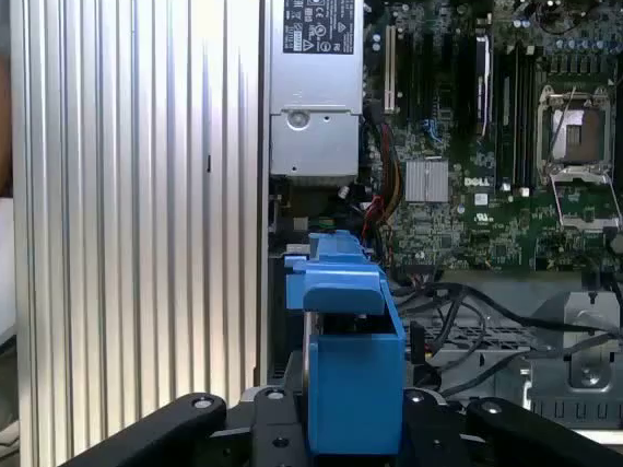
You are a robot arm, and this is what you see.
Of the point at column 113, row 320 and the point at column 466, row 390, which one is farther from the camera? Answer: the point at column 113, row 320
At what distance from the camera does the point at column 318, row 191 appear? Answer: around 438 mm
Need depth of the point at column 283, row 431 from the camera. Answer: around 96 mm
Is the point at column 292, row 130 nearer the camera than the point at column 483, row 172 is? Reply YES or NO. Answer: YES
